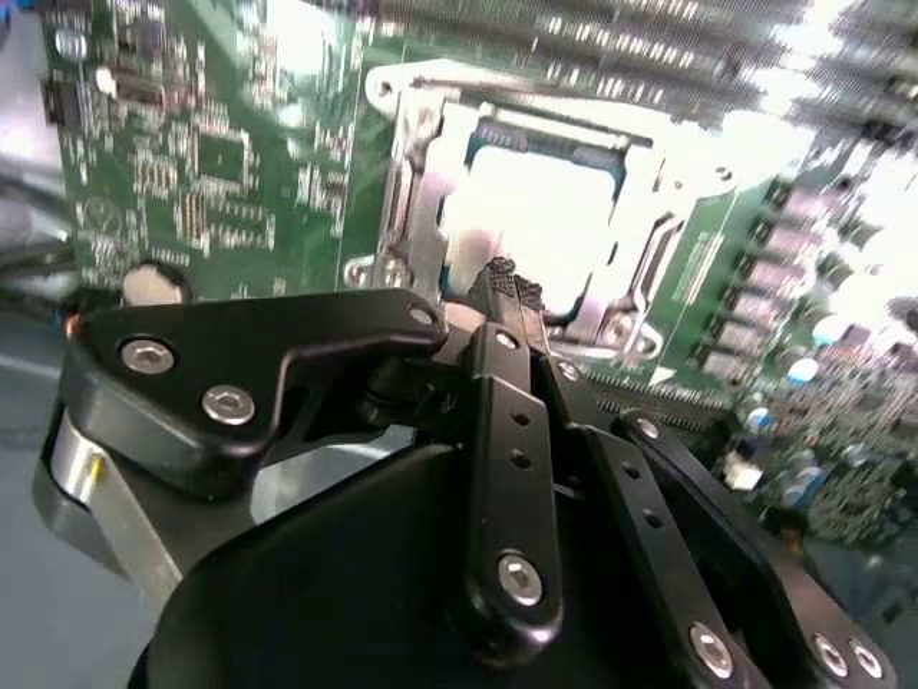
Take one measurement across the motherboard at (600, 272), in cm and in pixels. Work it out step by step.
Actual size ≈ 25.8 cm
Edge pixels: (81, 272), (908, 272)
Size in the image = 908 − 81 = 827 px
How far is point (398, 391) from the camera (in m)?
0.108
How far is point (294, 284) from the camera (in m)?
0.185
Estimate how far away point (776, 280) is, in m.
0.159
